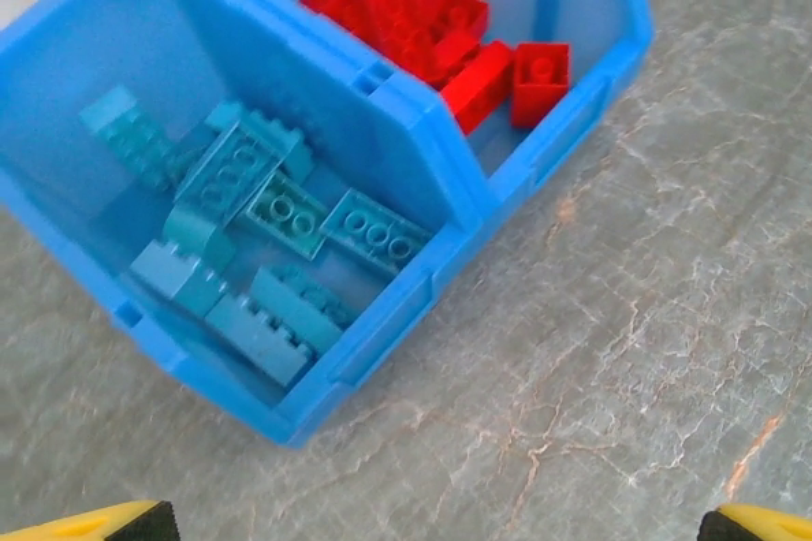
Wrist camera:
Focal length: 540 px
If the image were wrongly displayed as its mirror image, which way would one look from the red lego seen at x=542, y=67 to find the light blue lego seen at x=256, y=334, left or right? Right
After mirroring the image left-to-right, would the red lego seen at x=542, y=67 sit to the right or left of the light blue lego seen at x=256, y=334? Left
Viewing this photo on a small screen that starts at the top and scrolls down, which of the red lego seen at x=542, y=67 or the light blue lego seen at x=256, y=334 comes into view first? The red lego
